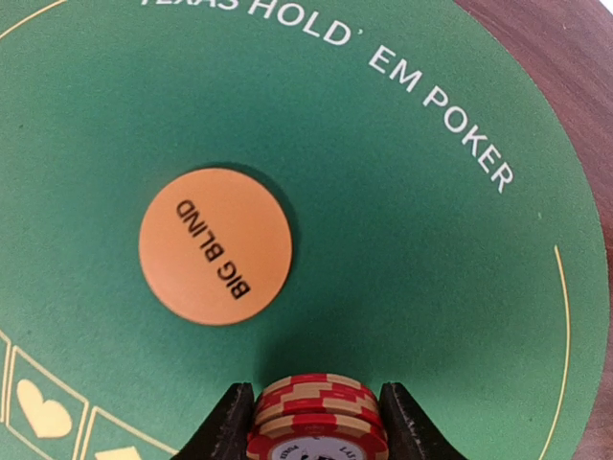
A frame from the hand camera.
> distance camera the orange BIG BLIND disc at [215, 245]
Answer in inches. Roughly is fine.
about 4 inches
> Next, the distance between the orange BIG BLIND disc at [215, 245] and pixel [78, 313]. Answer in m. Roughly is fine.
about 0.06 meters
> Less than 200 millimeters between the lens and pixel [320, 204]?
yes
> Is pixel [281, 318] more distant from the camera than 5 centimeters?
yes
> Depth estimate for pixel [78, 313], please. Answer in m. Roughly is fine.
about 0.10 meters
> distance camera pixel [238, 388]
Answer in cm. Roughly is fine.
about 8 centimeters
